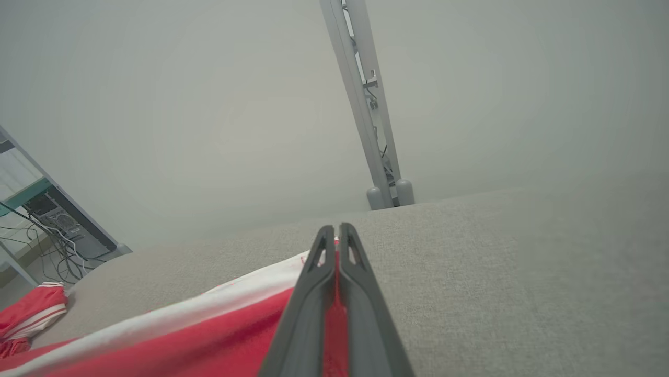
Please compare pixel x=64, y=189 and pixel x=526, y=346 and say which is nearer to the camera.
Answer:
pixel x=526, y=346
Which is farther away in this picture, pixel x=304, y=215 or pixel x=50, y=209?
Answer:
pixel x=50, y=209
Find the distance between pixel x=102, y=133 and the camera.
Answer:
27.0 inches
